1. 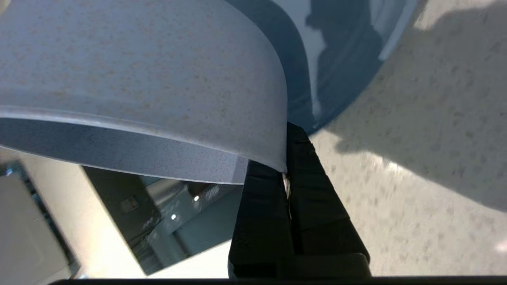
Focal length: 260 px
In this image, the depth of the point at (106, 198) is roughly 42.0 cm.
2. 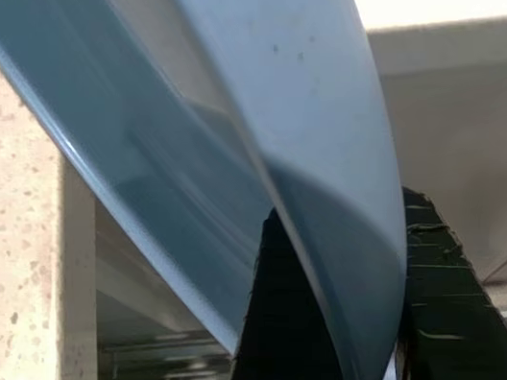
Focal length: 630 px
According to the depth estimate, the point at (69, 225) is 22.5 cm from the camera.
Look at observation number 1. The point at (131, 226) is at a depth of 40.2 cm.
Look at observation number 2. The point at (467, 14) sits 25.2 cm from the camera.
